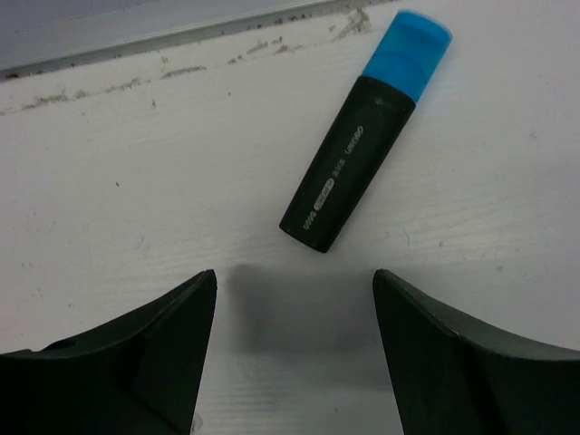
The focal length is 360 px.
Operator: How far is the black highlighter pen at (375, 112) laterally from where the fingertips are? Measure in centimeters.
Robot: 3 right
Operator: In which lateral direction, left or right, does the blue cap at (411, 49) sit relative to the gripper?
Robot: right
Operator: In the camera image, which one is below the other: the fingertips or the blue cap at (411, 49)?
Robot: the fingertips
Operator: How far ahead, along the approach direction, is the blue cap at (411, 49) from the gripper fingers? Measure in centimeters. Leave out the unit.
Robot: 7
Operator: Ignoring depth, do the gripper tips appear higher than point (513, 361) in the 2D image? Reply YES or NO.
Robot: YES
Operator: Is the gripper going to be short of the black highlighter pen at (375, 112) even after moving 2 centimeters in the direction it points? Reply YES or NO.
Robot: YES
